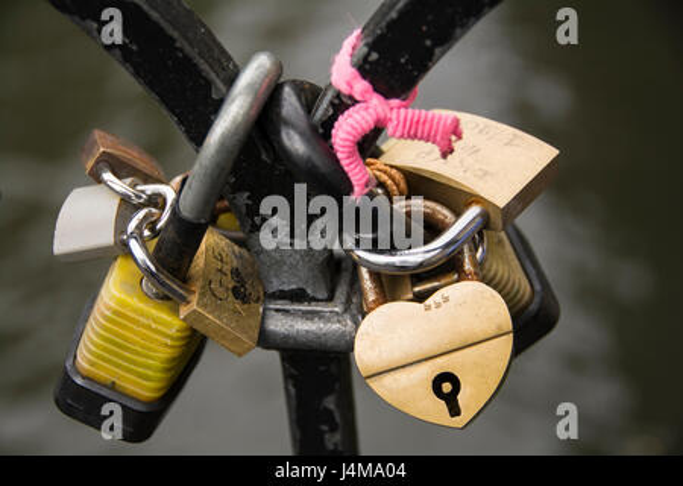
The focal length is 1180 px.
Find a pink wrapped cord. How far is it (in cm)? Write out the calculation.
Pixel: (380, 117)
Edges: (333, 84), (446, 155)
Size in the image = √((446 - 333)² + (155 - 84)²) = 133 px
Physical size ≈ 2.9 cm
Distance = focal length · physical size / size in the image = 1180 · 2.9 / 133 = 25.7 cm
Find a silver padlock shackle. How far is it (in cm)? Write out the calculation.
Pixel: (208, 170)
Edges: (144, 289), (272, 55)
Size in the image = √((272 - 144)² + (289 - 55)²) = 267 px
Physical size ≈ 5.8 cm
Distance = focal length · physical size / size in the image = 1180 · 5.8 / 267 = 25.6 cm
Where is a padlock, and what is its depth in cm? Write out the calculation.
Pixel: (137, 289)
Edges: (100, 426), (258, 55)
Size in the image = √((258 - 100)² + (426 - 55)²) = 403 px
Physical size ≈ 10.4 cm
Distance = focal length · physical size / size in the image = 1180 · 10.4 / 403 = 30.5 cm
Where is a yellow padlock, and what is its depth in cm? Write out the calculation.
Pixel: (134, 337)
Edges: (114, 261), (152, 400)
Size in the image = √((152 - 114)² + (400 - 261)²) = 144 px
Physical size ≈ 3.7 cm
Distance = focal length · physical size / size in the image = 1180 · 3.7 / 144 = 30.3 cm
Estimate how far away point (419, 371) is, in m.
0.287
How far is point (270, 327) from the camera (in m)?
0.303
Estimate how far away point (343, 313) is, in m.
0.304
